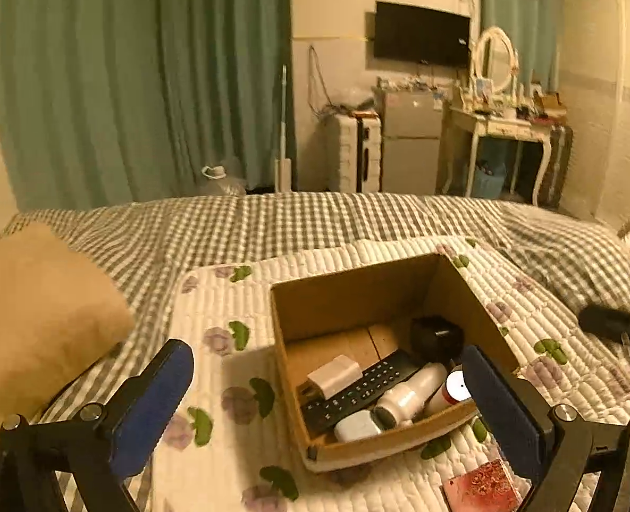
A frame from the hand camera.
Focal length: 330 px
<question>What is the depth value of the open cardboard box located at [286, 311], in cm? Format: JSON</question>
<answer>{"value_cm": 37.8}</answer>
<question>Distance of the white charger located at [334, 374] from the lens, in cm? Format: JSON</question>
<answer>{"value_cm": 34.7}</answer>
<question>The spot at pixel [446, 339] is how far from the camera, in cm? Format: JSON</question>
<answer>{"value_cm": 35.2}</answer>
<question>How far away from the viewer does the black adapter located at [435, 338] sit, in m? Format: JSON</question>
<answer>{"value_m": 0.354}</answer>
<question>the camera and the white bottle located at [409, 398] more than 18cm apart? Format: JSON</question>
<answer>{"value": true}</answer>
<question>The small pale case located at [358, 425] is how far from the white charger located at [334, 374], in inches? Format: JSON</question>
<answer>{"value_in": 2.5}</answer>
